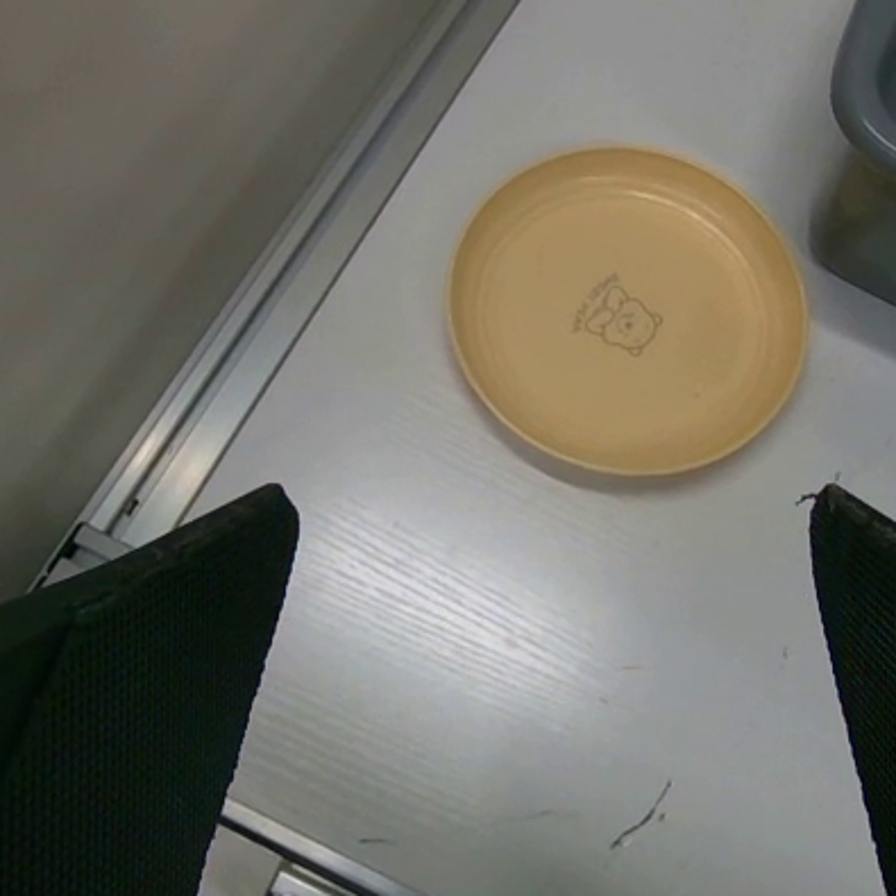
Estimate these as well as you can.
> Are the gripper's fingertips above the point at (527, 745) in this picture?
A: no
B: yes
B
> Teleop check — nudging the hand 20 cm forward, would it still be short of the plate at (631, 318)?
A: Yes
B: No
A
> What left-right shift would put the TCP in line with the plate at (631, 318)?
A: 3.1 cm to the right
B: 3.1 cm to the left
A
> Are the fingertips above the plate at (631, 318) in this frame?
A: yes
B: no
B
